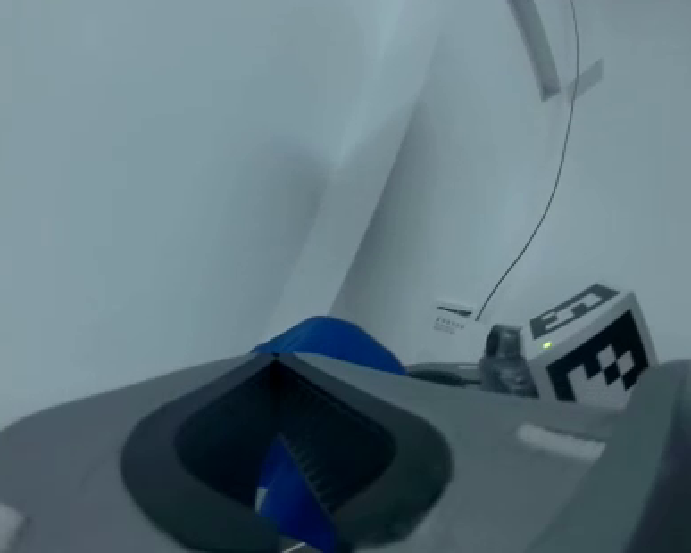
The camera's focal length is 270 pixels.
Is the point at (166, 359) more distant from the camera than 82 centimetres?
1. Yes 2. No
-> 2
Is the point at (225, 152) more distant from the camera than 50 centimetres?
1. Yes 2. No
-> 2
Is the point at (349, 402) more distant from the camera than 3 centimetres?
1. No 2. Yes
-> 2
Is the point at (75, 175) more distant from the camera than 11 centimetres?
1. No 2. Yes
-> 2
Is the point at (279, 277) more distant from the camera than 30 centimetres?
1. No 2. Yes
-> 2
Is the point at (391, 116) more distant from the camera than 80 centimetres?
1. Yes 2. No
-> 2
